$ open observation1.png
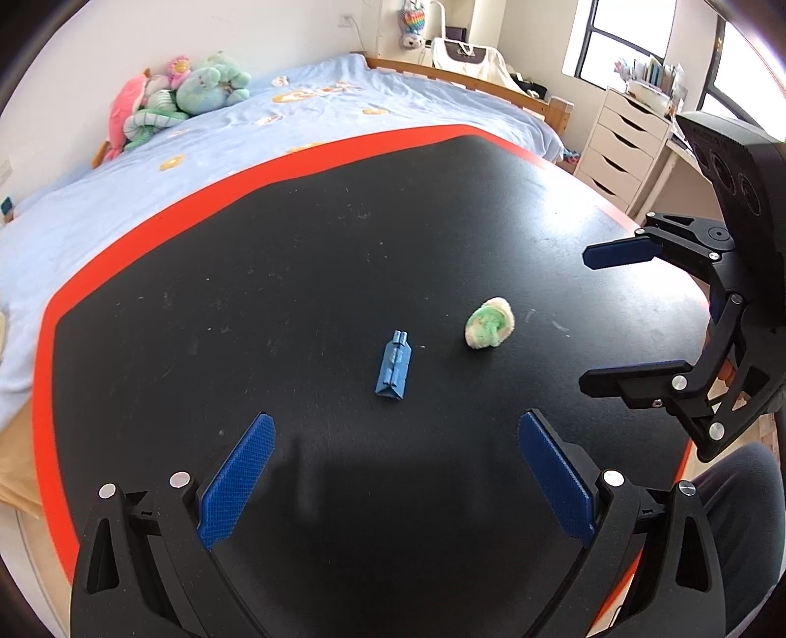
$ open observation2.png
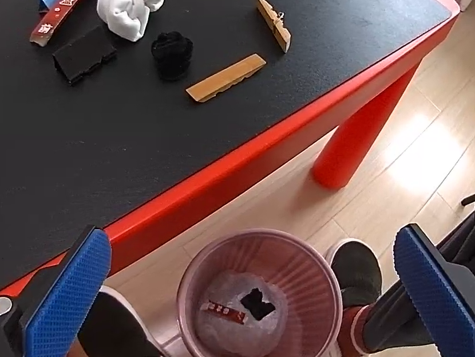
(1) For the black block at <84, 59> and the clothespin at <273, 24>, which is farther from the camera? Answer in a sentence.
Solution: In terms of distance to the camera, between the black block at <84, 59> and the clothespin at <273, 24> the larger belongs to the clothespin.
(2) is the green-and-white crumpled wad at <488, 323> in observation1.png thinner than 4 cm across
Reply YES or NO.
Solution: YES
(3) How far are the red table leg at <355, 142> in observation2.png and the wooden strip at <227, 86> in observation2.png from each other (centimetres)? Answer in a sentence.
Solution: A straight line from the red table leg at <355, 142> in observation2.png to the wooden strip at <227, 86> in observation2.png would be 43.4 cm long.
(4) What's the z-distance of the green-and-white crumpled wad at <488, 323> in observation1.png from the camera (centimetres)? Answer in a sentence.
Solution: The distance from the camera to the green-and-white crumpled wad at <488, 323> in observation1.png is 17.6 cm.
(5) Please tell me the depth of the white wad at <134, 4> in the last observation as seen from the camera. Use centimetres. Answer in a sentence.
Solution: From the lens, the white wad at <134, 4> in the last observation is about 22.7 cm away.
